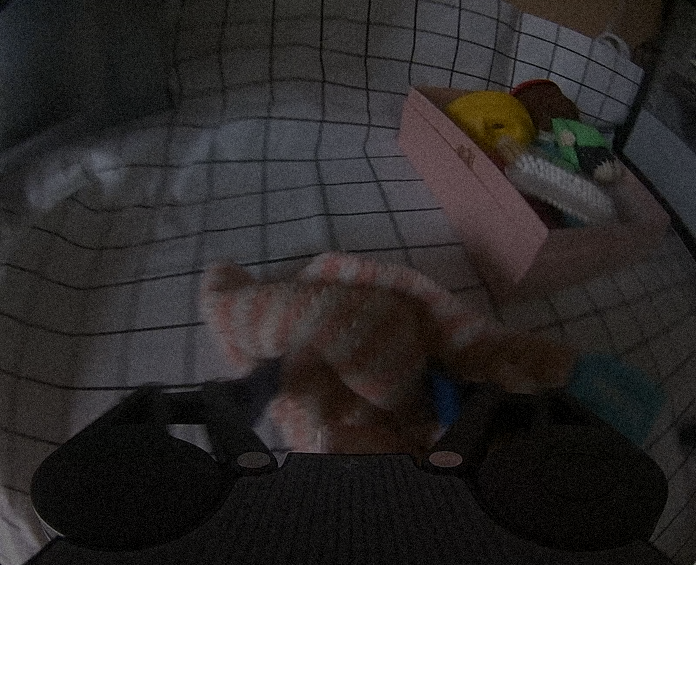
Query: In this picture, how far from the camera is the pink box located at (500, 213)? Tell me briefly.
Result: Somewhere near 17.2 centimeters.
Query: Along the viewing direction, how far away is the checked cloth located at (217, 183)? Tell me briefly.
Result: Looks like 24.4 centimeters.
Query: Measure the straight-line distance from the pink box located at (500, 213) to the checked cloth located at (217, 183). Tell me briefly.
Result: The distance is about 21.3 centimeters.
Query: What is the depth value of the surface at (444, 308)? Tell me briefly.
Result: Around 12.9 centimeters.
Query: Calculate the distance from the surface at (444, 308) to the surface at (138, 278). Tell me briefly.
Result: Best guess: 19.3 centimeters.
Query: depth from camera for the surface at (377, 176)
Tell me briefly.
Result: I'd say 26.2 centimeters.
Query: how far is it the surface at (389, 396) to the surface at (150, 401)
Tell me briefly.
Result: About 8.0 centimeters, straight-line.
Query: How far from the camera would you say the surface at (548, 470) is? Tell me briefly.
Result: Somewhere near 5.2 centimeters.
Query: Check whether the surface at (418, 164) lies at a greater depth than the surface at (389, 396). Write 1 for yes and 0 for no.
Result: 1
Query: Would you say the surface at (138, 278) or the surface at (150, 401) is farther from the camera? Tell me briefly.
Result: Looks like the surface at (138, 278).
